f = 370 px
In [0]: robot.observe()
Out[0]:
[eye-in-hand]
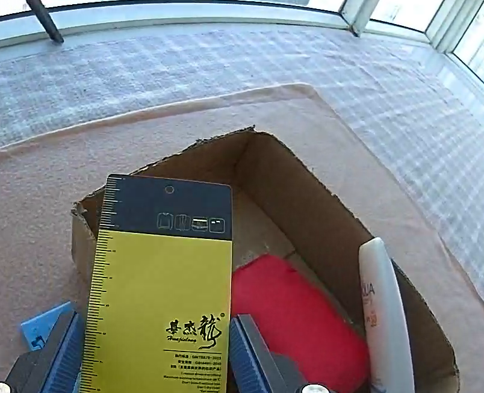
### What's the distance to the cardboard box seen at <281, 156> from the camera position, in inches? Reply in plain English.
The cardboard box seen at <281, 156> sits about 11.5 inches away.

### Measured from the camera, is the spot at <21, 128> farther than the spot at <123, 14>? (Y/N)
N

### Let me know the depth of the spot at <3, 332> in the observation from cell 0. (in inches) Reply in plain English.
7.2 inches, roughly.

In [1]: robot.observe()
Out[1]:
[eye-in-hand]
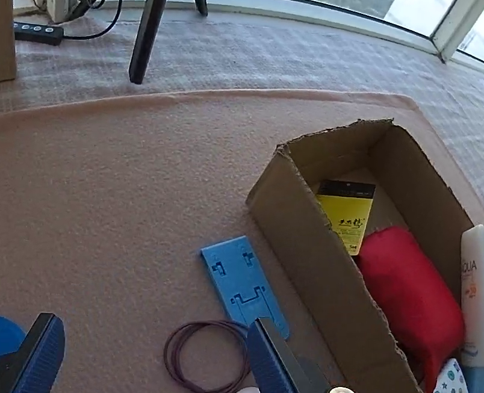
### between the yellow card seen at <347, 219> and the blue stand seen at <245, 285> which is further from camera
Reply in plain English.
The yellow card, it's more distant.

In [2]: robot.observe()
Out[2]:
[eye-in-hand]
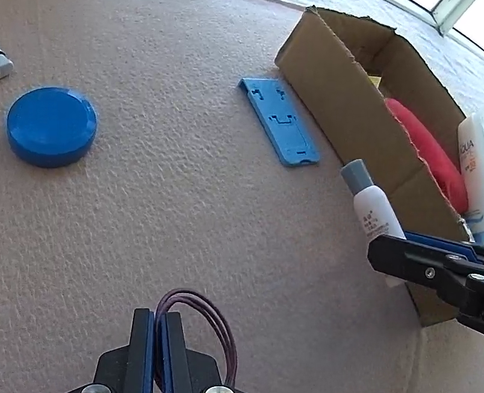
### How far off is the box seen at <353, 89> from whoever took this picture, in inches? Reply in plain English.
Depth: 10.0 inches.

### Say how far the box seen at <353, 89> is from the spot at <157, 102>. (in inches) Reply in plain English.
About 5.5 inches apart.

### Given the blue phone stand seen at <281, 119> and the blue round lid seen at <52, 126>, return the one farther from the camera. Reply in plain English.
Farther: the blue phone stand

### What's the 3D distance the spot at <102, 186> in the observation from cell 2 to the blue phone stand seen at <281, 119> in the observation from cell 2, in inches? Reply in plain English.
Roughly 5.6 inches in a straight line.

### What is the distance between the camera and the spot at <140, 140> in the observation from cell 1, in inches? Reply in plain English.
Depth: 11.2 inches.

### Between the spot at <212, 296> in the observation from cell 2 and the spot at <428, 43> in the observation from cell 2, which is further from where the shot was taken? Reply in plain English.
The spot at <428, 43> in the observation from cell 2, I'd say.

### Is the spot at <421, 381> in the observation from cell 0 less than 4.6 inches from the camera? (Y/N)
N

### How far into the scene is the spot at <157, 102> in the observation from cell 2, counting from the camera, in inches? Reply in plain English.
About 9.0 inches from the camera.

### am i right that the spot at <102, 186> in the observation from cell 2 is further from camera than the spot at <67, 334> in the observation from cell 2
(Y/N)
Y

